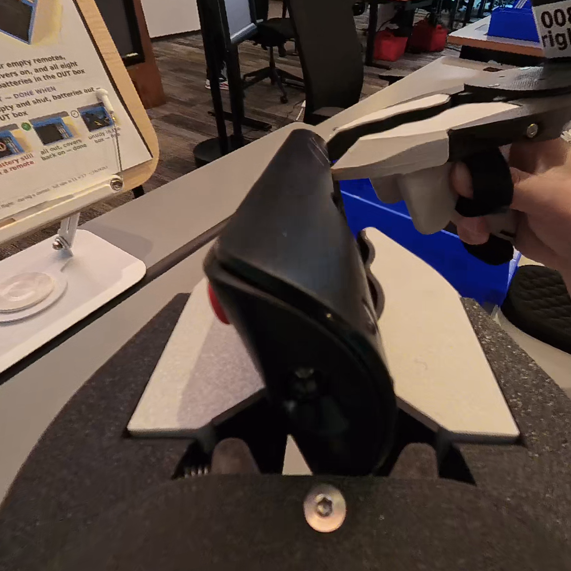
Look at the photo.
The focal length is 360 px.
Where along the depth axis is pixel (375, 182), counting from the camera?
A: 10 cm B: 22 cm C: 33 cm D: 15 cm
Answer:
B
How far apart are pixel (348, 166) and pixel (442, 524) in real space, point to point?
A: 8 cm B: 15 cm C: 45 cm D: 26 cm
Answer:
B
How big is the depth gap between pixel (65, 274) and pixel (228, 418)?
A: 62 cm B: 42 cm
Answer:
B
